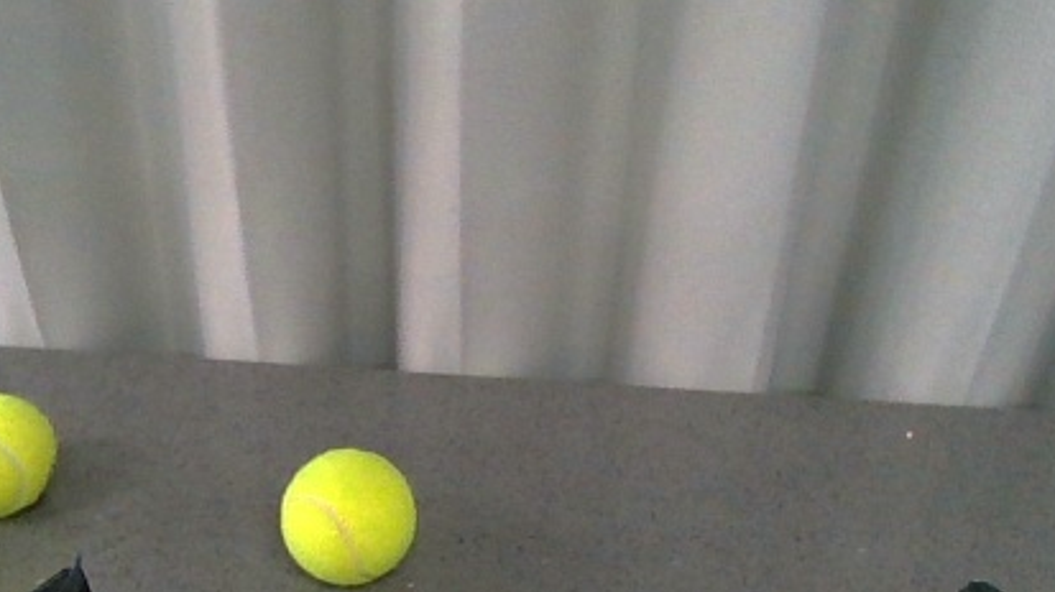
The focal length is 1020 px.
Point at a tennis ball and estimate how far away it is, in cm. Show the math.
Pixel: (348, 503)
Edge pixels: (348, 450), (348, 585)
Span in the image = 585 - 450 = 135 px
Physical span ≈ 6.7 cm
Depth = focal length · physical span / span in the image = 1020 · 6.7 / 135 = 50.6 cm
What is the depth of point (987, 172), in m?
0.61
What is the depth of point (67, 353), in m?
0.74
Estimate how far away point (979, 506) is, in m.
0.59
